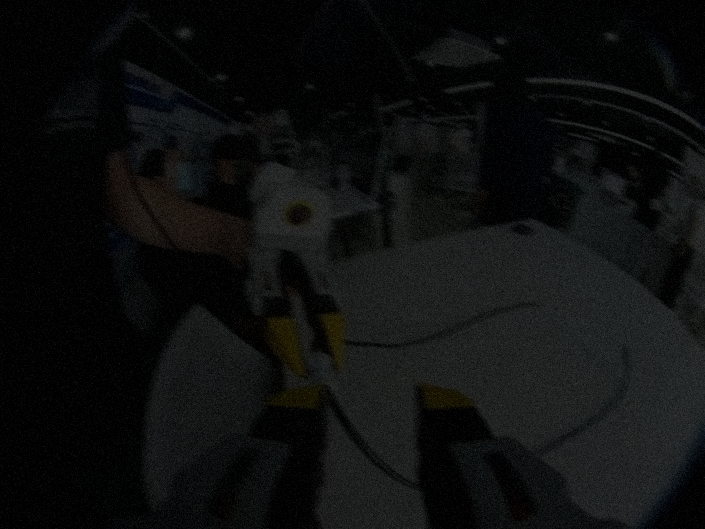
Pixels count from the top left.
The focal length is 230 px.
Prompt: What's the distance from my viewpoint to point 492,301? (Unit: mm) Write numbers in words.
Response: Four hundred eighty-six millimetres.

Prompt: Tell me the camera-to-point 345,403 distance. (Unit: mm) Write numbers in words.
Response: Three hundred twenty-one millimetres.

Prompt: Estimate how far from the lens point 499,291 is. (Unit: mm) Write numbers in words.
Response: Five hundred twelve millimetres.

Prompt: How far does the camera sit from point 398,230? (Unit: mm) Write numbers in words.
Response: Two thousand two hundred seventy-three millimetres.

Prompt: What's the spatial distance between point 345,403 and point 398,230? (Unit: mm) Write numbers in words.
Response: Two thousand eighty-five millimetres.

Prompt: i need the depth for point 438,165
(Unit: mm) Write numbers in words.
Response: Three thousand eight hundred twelve millimetres.

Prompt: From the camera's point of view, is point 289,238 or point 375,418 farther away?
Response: Point 375,418.

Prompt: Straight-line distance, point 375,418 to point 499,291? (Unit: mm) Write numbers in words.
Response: Four hundred twenty-four millimetres.

